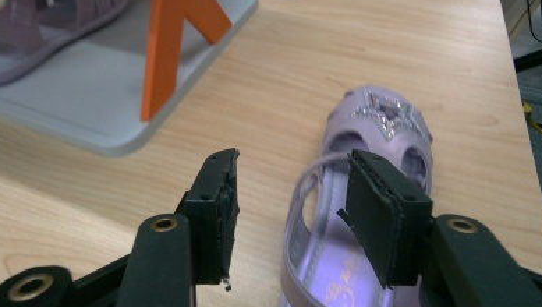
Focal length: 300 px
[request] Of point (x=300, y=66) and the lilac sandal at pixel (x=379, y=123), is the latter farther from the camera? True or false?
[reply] False
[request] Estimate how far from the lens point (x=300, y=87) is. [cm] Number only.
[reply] 26.5
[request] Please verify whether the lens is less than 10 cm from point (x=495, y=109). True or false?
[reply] False
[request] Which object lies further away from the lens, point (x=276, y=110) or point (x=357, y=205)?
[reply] point (x=276, y=110)
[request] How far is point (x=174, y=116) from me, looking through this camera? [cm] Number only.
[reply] 24.1
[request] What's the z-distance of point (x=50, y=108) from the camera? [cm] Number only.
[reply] 23.5
